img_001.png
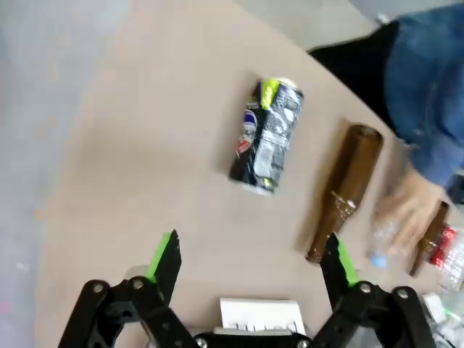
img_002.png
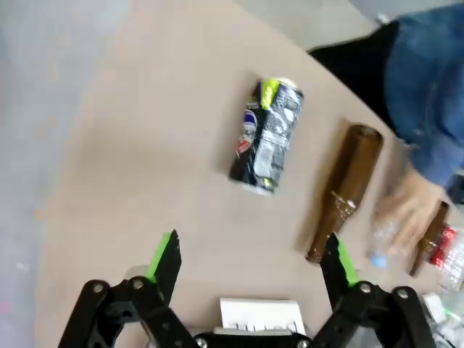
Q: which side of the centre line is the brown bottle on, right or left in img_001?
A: right
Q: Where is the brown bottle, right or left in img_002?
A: right
